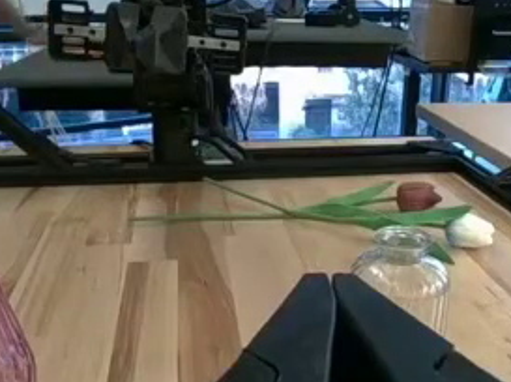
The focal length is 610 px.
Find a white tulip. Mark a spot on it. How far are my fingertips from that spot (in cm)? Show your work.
Where the fingertips would meet: pixel (337, 300), depth ~ 10.9 cm
White tulip: pixel (468, 231), depth ~ 58.3 cm
Ahead = object depth - fingertip depth = 58.3 - 10.9 = 47.4 cm
Right of the fingertips ~ 17.2 cm
Down from the fingertips ~ 1.4 cm
Total distance = sqrt(ahead**2 + right**2 + down**2) = sqrt(47.4**2 + 17.2**2 + 1.4**2) = 50.4 cm
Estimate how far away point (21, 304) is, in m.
0.48
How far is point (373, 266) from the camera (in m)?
0.36
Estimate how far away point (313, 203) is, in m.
0.70
